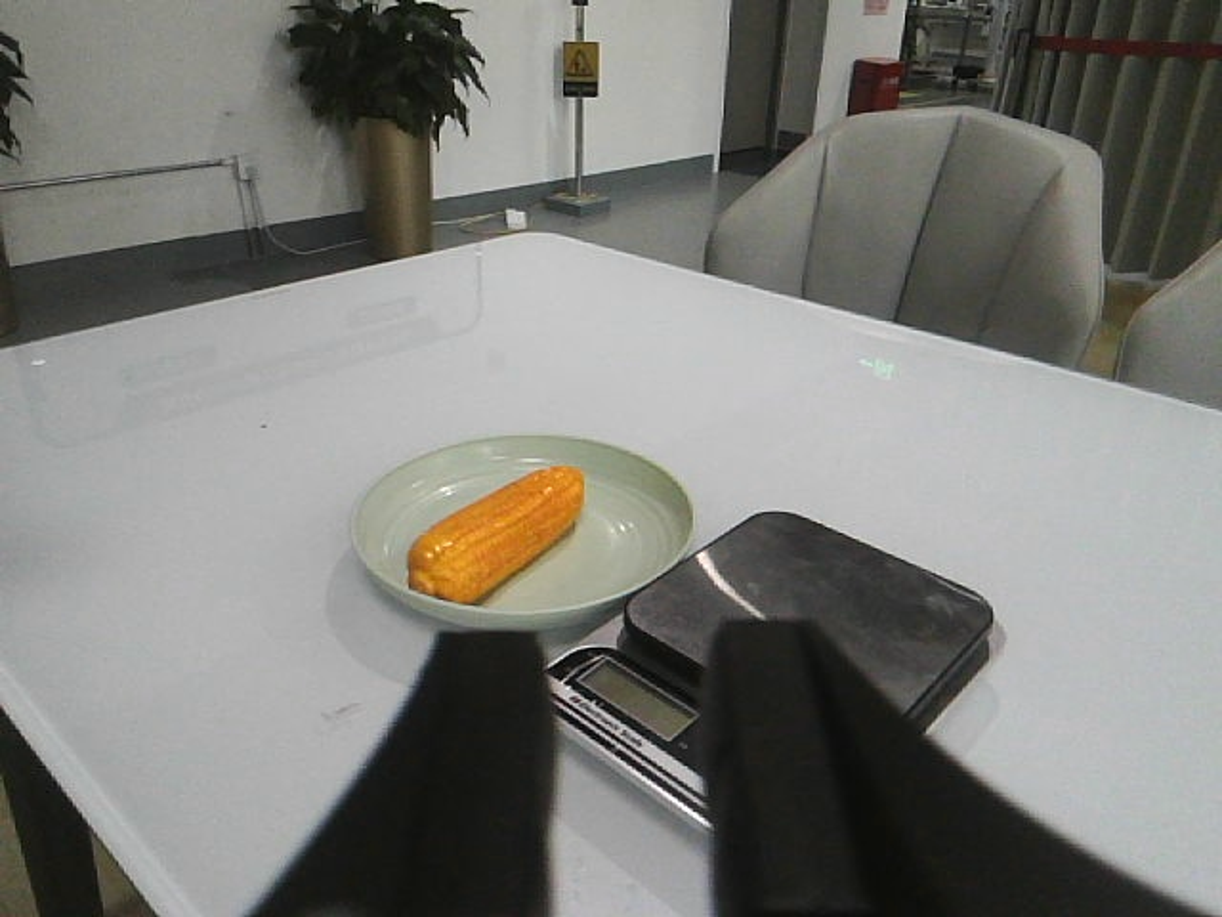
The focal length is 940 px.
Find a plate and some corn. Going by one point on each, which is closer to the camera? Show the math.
Plate: pixel (631, 535), depth ≈ 56.2 cm
Corn: pixel (493, 535), depth ≈ 49.7 cm
Depths: 49.7 < 56.2
Closer: corn
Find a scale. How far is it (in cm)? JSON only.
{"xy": [905, 625], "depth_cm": 44.2}
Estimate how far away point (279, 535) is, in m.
0.566
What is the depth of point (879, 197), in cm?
122.0
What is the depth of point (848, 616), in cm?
44.6
